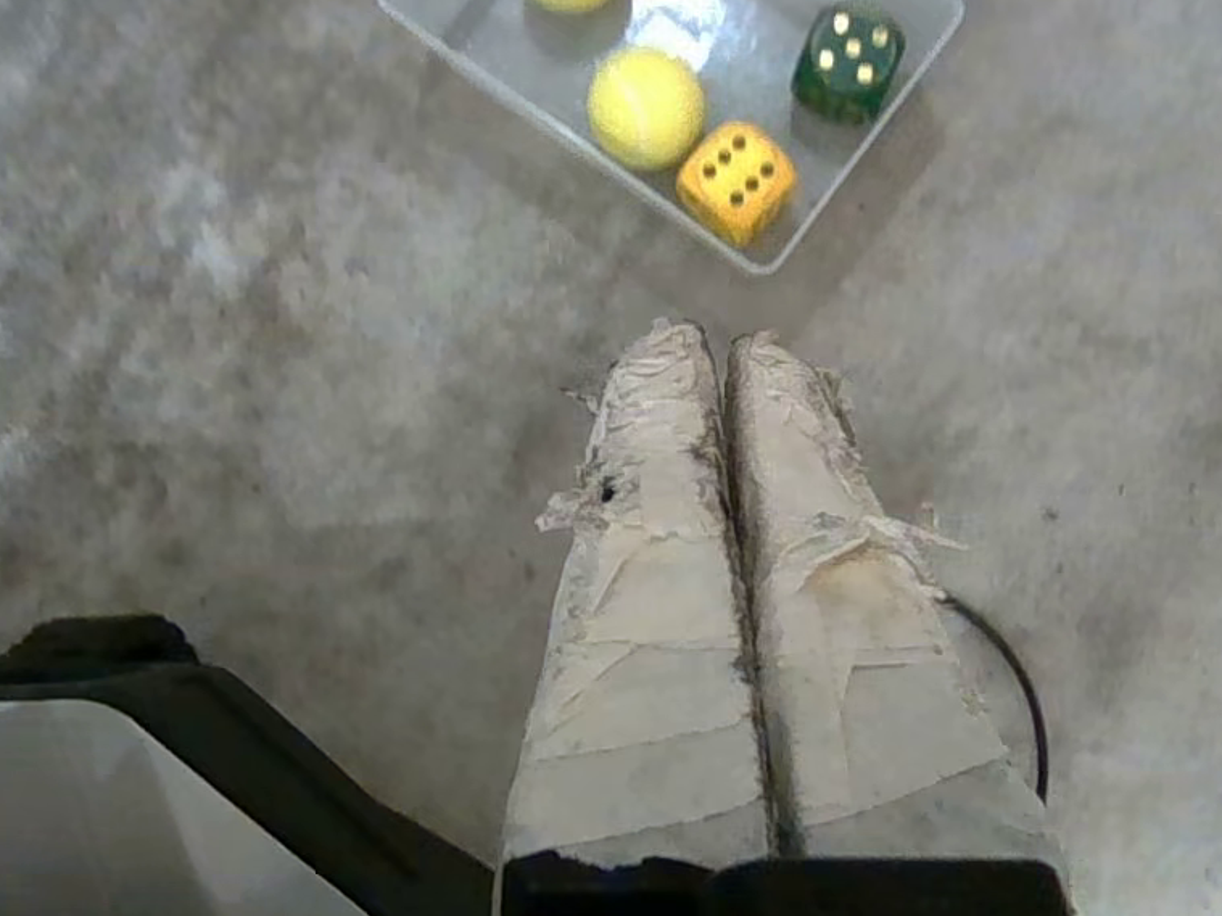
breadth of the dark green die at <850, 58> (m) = 0.050
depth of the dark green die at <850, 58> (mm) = 551
